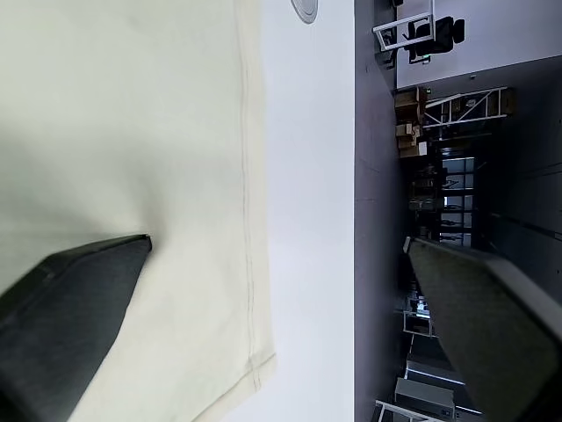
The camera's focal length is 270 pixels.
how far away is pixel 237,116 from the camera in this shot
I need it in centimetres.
approx. 14.7 cm
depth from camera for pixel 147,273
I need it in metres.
approx. 0.100 m
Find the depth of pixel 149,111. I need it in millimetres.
approx. 101 mm
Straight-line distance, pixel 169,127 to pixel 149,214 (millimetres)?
approx. 37 mm
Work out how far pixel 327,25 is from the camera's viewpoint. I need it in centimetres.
approx. 25.9 cm
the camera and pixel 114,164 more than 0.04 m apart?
yes
